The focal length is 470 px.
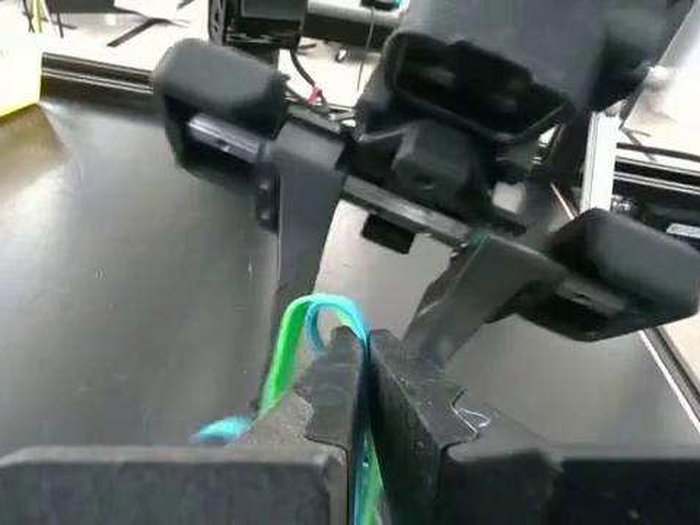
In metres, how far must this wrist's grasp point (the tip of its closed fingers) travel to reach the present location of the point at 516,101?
0.07

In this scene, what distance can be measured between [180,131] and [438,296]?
0.10m

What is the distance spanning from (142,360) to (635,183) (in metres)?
0.60

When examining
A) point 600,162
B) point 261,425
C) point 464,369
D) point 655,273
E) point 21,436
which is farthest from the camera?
point 600,162

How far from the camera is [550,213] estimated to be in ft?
1.67

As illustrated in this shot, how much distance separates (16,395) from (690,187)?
0.72 meters

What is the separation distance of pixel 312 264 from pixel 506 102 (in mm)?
73

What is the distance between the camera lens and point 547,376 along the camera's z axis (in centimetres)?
32.2

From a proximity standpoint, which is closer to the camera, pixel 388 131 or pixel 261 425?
pixel 261 425

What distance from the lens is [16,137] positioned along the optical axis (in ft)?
1.38

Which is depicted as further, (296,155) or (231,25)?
(231,25)

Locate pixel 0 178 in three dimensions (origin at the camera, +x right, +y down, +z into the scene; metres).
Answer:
(-0.289, -0.069, 0.370)

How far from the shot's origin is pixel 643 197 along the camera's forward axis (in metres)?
0.61

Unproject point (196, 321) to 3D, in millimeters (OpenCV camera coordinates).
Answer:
(-99, 38, 295)

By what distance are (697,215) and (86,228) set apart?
678mm

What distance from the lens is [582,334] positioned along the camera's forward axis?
0.594ft

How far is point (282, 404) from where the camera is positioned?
6.9cm

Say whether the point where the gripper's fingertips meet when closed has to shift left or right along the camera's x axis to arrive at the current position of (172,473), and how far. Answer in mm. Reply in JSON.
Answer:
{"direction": "left", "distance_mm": 16}

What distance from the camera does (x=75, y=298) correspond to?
0.29 meters

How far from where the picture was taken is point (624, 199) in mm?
618

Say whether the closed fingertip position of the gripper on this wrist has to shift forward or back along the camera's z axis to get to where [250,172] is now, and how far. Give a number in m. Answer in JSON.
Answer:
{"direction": "forward", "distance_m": 0.058}

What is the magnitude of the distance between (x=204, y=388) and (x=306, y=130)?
0.545ft

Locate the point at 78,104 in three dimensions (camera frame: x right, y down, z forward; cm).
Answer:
(-29.9, -17.4, 49.9)

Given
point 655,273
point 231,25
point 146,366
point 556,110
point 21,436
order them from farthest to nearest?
point 231,25 > point 146,366 > point 21,436 > point 655,273 > point 556,110

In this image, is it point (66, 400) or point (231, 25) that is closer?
point (66, 400)

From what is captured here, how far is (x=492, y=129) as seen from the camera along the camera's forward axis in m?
0.14

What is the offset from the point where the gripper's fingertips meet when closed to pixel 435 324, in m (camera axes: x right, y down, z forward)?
(0.024, 0.000, 0.045)
